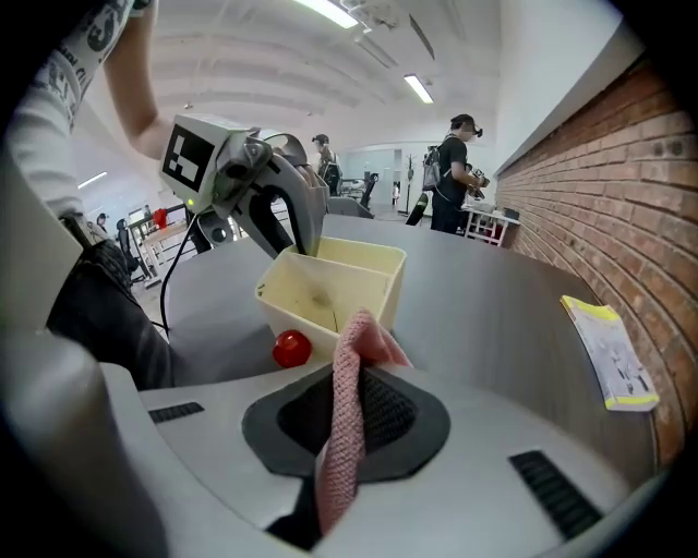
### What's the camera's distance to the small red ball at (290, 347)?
0.133m.

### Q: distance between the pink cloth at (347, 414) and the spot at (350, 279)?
0.112m.

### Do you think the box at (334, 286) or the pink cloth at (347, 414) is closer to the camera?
The pink cloth.

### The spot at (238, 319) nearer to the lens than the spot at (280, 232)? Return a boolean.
False

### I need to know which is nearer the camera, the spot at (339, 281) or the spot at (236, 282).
The spot at (339, 281).

